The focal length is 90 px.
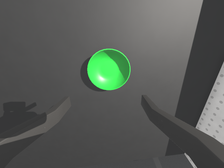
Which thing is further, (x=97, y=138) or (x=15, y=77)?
(x=97, y=138)

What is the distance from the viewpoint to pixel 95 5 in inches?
11.20

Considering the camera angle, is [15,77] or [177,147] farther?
[177,147]

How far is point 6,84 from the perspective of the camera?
391 millimetres

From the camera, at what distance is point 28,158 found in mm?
655

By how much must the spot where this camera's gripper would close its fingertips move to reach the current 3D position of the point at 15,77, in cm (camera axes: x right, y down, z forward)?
(-40.5, -5.0, 26.1)

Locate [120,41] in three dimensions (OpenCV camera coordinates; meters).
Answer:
(0.034, -0.162, 0.335)

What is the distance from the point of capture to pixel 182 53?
367mm

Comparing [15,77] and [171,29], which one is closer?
[171,29]

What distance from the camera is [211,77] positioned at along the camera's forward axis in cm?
42.3

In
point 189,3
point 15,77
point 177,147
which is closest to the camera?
point 189,3

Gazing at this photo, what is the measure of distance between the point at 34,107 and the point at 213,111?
3.065 ft

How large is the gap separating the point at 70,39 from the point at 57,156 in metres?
0.830

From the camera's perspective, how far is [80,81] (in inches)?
15.74

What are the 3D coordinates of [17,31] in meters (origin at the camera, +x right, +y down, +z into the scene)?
(-0.329, -0.182, 0.306)

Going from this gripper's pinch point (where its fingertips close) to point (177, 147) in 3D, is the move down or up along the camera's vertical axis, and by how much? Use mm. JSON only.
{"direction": "down", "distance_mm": 468}

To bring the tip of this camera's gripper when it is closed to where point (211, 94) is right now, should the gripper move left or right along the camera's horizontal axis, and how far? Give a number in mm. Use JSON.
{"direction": "right", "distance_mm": 531}

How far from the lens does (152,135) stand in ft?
1.975

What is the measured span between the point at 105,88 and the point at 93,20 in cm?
25.0

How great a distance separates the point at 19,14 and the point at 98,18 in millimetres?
252

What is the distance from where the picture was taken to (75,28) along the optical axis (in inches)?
12.19

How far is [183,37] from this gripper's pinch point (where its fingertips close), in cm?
41.2

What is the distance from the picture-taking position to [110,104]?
0.468 metres

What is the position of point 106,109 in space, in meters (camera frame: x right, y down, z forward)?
(-0.028, 0.136, 0.481)

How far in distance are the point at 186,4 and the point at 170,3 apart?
56mm

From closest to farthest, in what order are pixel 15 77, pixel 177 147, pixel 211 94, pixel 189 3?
pixel 189 3
pixel 15 77
pixel 211 94
pixel 177 147

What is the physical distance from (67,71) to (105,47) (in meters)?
0.191
